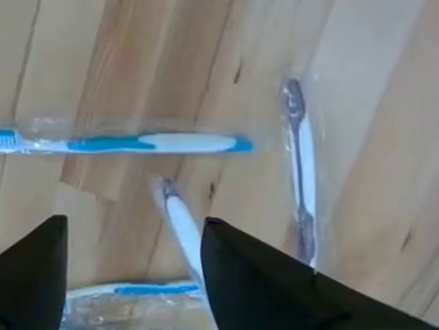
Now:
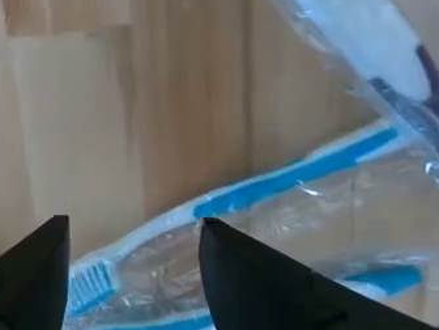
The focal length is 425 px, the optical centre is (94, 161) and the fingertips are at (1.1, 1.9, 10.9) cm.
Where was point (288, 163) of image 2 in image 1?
[159, 283]
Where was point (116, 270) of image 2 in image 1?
[70, 303]
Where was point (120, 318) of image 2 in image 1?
[67, 327]
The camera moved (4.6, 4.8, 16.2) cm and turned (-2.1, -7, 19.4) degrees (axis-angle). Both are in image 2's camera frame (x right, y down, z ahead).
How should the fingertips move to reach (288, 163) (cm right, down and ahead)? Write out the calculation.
Match in image 1: (159, 283)
Lens distortion: small
Corrected for the turn = (159, 283) rotated by (2.1, 7, -19.4) degrees = (247, 232)
Disparity in y = 232 − 163 = 69 px
Pixels from centre = 232 − 161 = 71 px
Depth = (focal length × move down − pixels from centre × move ahead) ÷ disparity = (425 × 4.8 − 71 × 16.2) ÷ 69 = (2040 − 1150.2) ÷ 69 = 889.8 ÷ 69 = 12.9 cm
Right of the camera = (x − centre x) × depth ÷ focal length = (288 − 94) × 12.9 ÷ 425 = 5.9 cm
Down from the camera = (y − centre y) × depth ÷ focal length = (163 − 161) × 12.9 ÷ 425 = 0.1 cm
Offset = (right, down, depth) − fingertips = (5.9, 0.1, 12.9) − (1.1, 1.9, 10.9) = (4.8, -1.8, 2.0) cm
Between the fingers? no
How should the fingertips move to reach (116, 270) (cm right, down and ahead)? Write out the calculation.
Match in image 1: (70, 303)
Lens distortion: small
Corrected for the turn = (70, 303) rotated by (2.1, 7, -19.4) degrees = (167, 278)
Disparity in x = 167 − 116 = 51 px
Pixels from centre = 167 − 94 = 73 px
Depth = (focal length × move right − pixels from centre × move ahead) ÷ disparity = (425 × 4.6 − 73 × 16.2) ÷ 51 = (1955 − 1182.6) ÷ 51 = 772.4 ÷ 51 = 15.1 cm
Right of the camera = (x − centre x) × depth ÷ focal length = (116 − 94) × 15.1 ÷ 425 = 0.8 cm
Down from the camera = (y − centre y) × depth ÷ focal length = (270 − 161) × 15.1 ÷ 425 = 3.9 cm
Offset = (right, down, depth) − fingertips = (0.8, 3.9, 15.1) − (1.1, 1.9, 10.9) = (-0.3, 2.0, 4.2) cm
Between the fingers? no
